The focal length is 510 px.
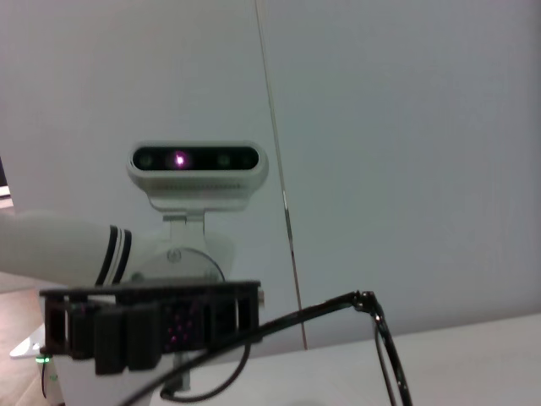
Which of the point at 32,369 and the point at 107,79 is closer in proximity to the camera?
the point at 107,79

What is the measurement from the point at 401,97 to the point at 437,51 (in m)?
0.083

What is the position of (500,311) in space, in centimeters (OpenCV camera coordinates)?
(36.2, 17.4, 83.7)

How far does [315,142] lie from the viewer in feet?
2.586

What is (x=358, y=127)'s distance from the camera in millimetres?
786

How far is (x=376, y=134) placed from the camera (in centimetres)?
78.9

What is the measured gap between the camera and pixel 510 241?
817mm

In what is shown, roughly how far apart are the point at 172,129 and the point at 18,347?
276.6 cm

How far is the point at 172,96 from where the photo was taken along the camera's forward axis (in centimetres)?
76.6

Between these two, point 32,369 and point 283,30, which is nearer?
point 283,30

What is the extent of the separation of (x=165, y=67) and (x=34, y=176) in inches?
10.17

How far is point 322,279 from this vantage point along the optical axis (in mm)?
832

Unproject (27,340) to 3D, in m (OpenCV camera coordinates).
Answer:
(-1.478, 0.809, 3.070)

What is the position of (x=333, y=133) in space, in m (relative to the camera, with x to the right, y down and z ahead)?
(0.088, -0.109, 0.786)

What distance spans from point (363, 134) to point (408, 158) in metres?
0.080

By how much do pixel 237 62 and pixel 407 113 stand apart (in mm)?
269

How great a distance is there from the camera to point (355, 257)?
82.6 cm

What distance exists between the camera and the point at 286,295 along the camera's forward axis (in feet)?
2.743

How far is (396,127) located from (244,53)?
25.5cm

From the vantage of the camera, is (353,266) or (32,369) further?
(32,369)

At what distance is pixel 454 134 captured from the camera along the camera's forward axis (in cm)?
78.9
